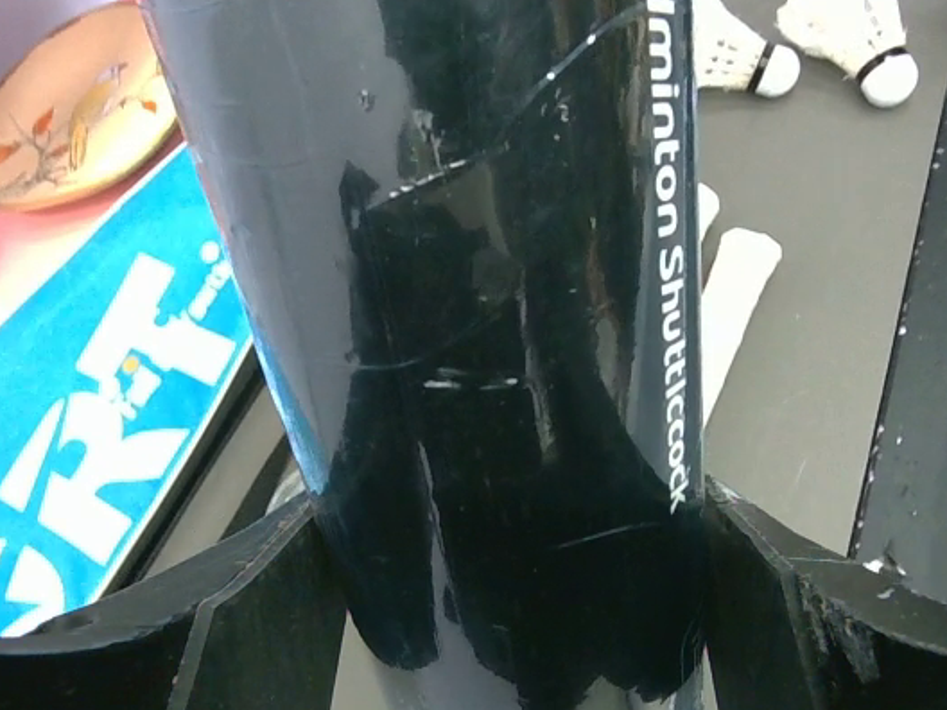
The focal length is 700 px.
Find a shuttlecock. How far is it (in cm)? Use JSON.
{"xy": [840, 17], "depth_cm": 37.8}
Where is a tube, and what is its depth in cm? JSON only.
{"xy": [445, 160], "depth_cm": 7.4}
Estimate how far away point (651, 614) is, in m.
0.11
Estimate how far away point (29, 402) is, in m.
0.43
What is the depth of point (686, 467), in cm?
10.4
